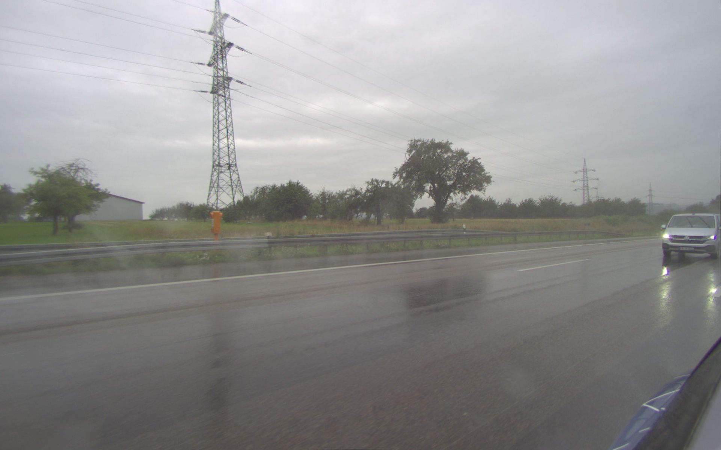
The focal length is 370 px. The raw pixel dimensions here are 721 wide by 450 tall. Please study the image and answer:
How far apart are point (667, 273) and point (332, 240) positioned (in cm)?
1177

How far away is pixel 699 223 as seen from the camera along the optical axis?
55.3 ft

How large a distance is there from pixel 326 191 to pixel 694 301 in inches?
2696

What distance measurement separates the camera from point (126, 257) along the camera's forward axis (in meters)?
11.9

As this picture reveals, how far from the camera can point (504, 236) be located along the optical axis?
30.0 meters

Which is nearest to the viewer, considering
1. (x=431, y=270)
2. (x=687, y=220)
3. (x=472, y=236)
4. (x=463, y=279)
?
(x=463, y=279)

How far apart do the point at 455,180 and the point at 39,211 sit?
50.7 m

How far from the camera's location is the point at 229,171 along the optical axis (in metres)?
65.2

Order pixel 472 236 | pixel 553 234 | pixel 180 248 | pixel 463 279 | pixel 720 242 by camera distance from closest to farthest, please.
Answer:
pixel 463 279
pixel 180 248
pixel 720 242
pixel 472 236
pixel 553 234

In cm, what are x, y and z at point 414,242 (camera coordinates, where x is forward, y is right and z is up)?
(2096, 333, -120)

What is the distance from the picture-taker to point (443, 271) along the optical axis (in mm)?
10872

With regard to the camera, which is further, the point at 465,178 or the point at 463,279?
the point at 465,178

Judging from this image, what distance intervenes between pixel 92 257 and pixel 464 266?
37.1 ft

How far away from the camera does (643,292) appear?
776cm

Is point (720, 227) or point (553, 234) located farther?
point (553, 234)

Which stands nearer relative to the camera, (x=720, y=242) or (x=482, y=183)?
(x=720, y=242)

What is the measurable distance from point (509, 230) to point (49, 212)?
120ft

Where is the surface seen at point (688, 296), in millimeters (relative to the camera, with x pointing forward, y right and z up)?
(7243, 6473, -1428)

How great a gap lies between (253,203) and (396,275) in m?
70.1

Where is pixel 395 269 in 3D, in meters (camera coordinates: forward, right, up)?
(10.95, 1.16, -1.39)

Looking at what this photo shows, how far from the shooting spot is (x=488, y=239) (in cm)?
2499

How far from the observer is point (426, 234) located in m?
21.0

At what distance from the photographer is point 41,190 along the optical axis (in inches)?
1082
